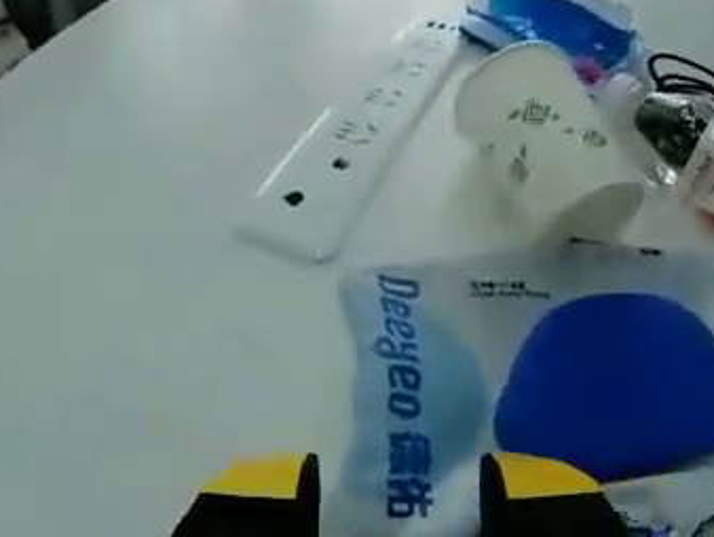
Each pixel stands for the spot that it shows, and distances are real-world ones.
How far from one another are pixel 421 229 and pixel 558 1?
229 millimetres

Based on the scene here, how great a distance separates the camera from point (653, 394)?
0.134m

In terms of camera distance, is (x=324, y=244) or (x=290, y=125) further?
(x=290, y=125)

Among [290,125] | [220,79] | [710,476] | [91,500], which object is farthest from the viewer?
[220,79]

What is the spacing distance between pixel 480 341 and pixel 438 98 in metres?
0.190

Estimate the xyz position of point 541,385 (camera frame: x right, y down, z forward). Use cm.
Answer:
(6.4, 4.2, 14.4)

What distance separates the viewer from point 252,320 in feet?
0.656

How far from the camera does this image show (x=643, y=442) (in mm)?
125

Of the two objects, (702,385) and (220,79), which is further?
(220,79)

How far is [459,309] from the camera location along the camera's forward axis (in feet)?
0.547

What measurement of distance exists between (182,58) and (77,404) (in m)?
0.327

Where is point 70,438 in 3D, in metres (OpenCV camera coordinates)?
(-0.140, 0.081, 0.172)

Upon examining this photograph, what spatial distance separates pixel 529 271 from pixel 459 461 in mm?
83

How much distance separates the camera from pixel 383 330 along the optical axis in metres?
0.154

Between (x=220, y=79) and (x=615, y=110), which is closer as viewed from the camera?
(x=615, y=110)

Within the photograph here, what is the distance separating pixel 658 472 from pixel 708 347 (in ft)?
0.196

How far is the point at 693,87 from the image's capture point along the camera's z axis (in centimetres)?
26.0

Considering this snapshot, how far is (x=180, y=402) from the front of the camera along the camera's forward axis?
180 millimetres

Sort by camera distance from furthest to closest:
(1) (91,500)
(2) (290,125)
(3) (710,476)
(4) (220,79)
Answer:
1. (4) (220,79)
2. (2) (290,125)
3. (1) (91,500)
4. (3) (710,476)

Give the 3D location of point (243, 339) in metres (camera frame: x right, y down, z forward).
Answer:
(-0.051, 0.032, 0.195)

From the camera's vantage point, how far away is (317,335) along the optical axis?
0.630ft

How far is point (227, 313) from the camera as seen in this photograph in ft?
0.668

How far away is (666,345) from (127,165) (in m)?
0.331
